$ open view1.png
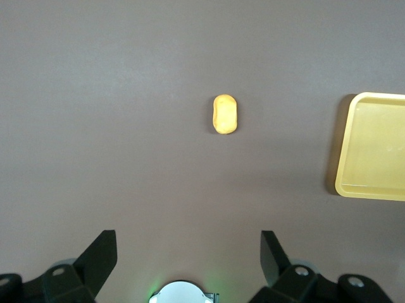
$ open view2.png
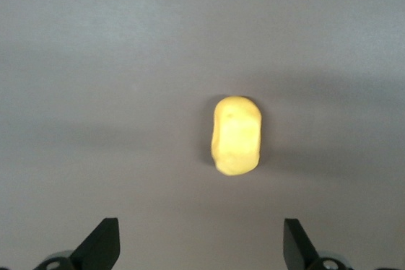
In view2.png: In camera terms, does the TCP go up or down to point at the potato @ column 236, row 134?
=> up
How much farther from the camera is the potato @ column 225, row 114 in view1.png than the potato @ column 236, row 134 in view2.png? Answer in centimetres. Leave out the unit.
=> 27.1
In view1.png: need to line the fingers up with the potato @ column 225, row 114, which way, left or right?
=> right
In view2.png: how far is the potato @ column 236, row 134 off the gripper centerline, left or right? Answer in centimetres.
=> 2.8 right
